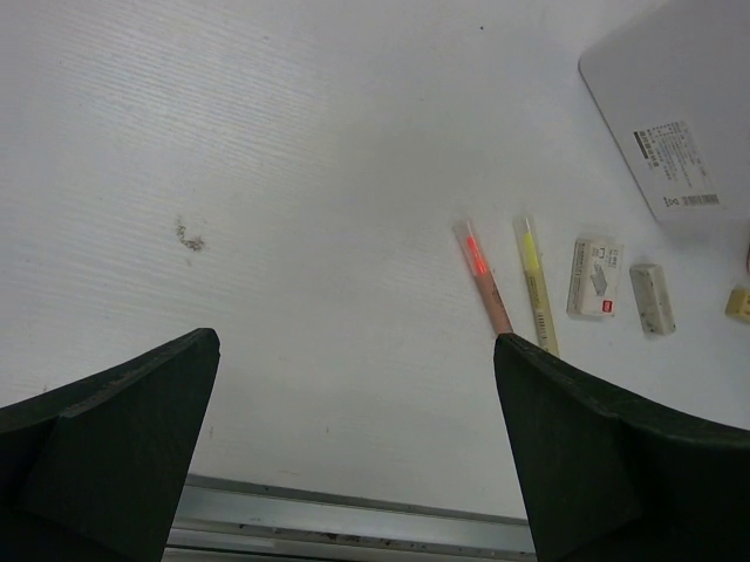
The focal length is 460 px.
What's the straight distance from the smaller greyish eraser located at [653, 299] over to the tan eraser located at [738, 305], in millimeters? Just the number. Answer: 94
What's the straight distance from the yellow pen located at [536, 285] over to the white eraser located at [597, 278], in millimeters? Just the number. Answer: 44
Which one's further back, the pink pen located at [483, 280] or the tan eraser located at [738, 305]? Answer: tan eraser
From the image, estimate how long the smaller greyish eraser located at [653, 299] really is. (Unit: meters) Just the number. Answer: 0.055
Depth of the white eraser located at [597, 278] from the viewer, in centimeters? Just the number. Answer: 32.1
